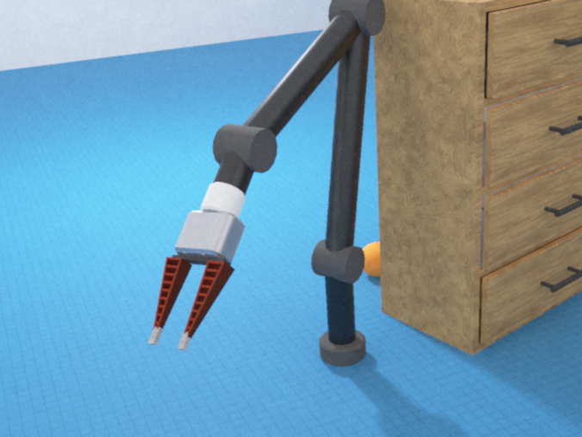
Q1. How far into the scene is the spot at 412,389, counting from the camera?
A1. 129 centimetres

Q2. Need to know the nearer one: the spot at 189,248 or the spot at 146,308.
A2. the spot at 189,248

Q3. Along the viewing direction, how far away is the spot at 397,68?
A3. 132 centimetres

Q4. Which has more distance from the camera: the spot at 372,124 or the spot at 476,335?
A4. the spot at 372,124

